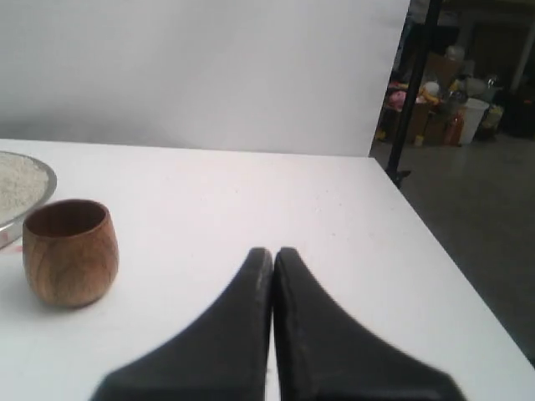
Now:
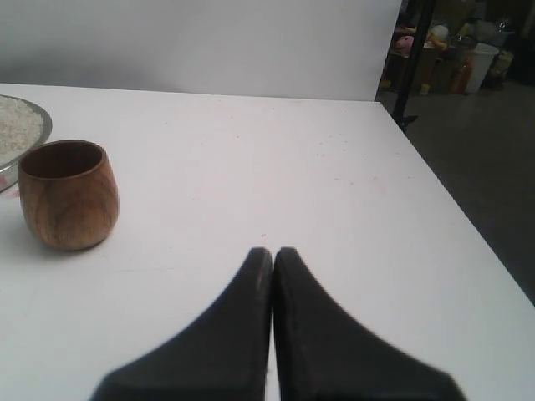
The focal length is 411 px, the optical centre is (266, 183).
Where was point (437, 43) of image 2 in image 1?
[429, 97]
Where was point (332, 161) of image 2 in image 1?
[328, 216]
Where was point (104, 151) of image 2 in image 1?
[107, 210]
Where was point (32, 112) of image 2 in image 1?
[37, 169]
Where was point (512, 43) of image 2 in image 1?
[502, 98]
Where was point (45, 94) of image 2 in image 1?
[51, 152]
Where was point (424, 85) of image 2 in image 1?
[418, 137]
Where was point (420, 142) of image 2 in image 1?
[416, 193]
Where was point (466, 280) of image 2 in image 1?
[463, 339]
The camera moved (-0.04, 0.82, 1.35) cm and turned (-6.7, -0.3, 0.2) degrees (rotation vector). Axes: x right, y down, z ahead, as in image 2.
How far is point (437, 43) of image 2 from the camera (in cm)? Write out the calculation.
Same point in image 1: (429, 97)
Lens distortion: small
Without the rotation = (429, 97) rotated by (6.7, 0.3, -0.2) degrees = (436, 44)
Parallax in x = 436 - 437 = -1 px, too small to triangulate
Depth by eye ≈ 325.6 cm
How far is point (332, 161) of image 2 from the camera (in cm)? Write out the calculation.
Same point in image 1: (328, 216)
Lens distortion: small
Without the rotation = (328, 216) rotated by (6.7, 0.3, -0.2) degrees = (330, 168)
Parallax in y = 168 - 161 = 7 px, too small to triangulate
Depth by eye ≈ 53.3 cm
